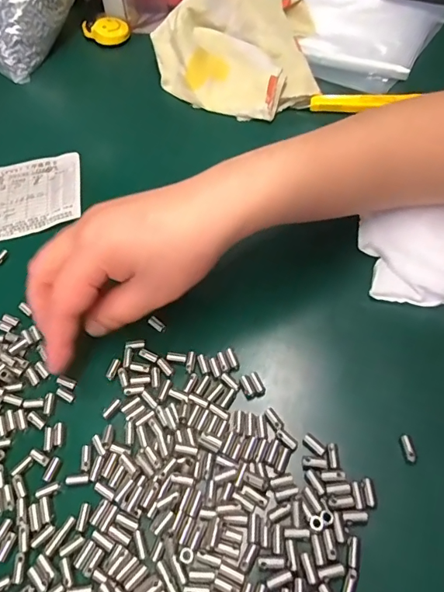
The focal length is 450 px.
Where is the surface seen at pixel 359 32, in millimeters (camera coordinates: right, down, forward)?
(147, -283, 464)

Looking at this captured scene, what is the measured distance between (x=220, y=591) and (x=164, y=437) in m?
0.073

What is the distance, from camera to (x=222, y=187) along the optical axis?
0.810ft

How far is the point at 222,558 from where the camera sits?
0.780ft

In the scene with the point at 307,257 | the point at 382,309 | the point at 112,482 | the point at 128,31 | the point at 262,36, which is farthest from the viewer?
the point at 128,31

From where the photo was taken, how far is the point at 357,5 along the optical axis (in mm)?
487

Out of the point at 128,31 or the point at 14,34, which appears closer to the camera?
the point at 14,34

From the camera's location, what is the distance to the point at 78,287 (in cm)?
23.7

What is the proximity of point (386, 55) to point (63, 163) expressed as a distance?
339 millimetres

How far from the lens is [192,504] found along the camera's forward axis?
24.8 cm

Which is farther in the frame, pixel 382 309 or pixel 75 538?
pixel 382 309

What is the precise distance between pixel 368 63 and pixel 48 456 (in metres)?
0.441

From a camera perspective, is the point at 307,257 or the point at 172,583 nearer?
the point at 172,583

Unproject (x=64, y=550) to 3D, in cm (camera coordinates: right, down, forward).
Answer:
(-7.9, 12.4, 23.8)

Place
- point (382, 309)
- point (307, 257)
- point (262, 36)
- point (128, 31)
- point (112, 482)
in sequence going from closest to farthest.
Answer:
point (112, 482) → point (382, 309) → point (307, 257) → point (262, 36) → point (128, 31)

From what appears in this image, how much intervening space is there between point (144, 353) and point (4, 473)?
0.099 meters

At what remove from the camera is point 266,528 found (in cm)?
24.3

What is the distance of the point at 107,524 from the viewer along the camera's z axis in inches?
9.61

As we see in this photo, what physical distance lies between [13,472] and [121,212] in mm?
154

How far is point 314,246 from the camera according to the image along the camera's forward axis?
0.344 meters

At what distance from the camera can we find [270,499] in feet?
0.821

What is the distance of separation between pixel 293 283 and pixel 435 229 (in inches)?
4.14

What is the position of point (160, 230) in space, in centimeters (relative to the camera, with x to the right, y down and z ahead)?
(-3.2, -3.5, 23.3)
